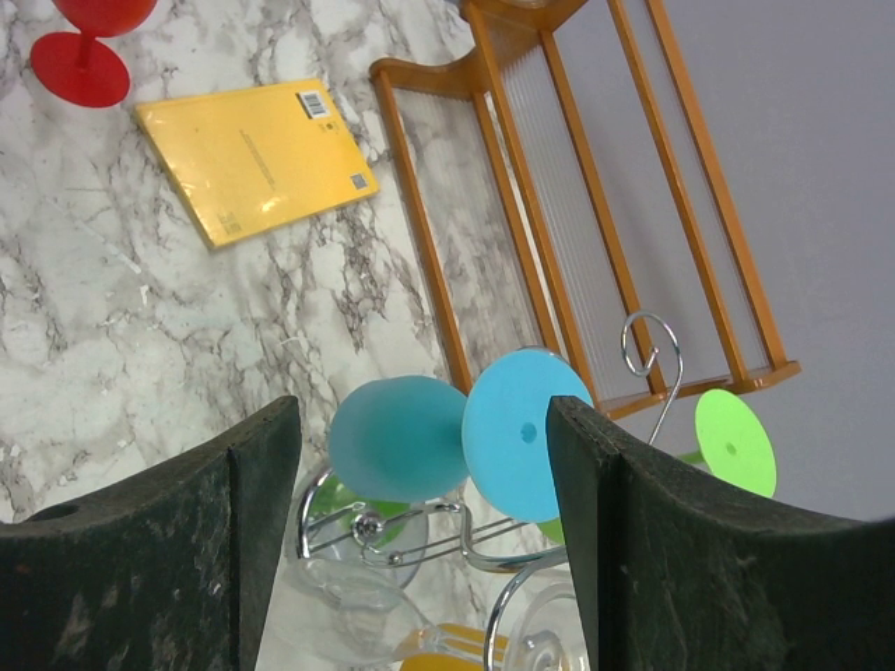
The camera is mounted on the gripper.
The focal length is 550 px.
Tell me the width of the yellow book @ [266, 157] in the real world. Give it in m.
0.150
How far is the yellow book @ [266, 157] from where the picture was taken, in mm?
568
